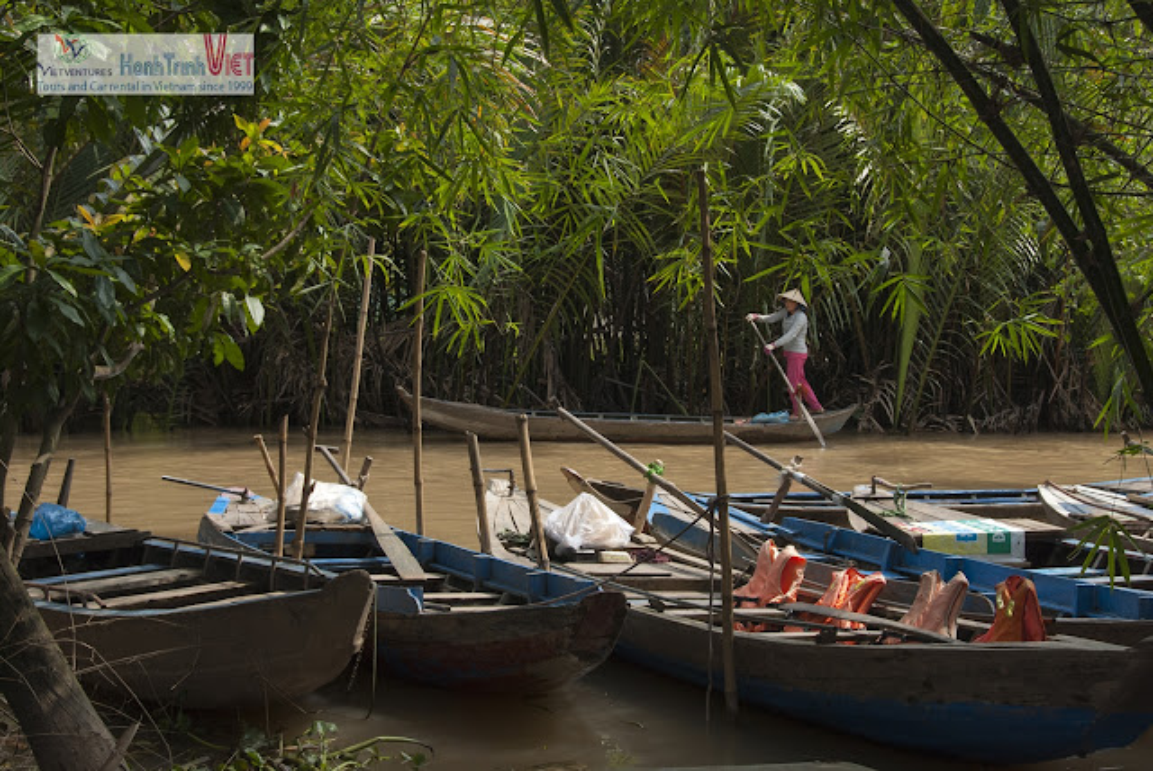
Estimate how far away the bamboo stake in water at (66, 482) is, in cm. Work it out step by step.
Endpoints: (73, 458), (61, 505)
Physical size ≈ 24.4 cm
Apparent size = √((73 - 61)² + (505 - 458)²) = 49 px
Focal length ≈ 1230 px
Depth = focal length · physical size / apparent size = 1230 · 24.4 / 49 = 612.5 cm
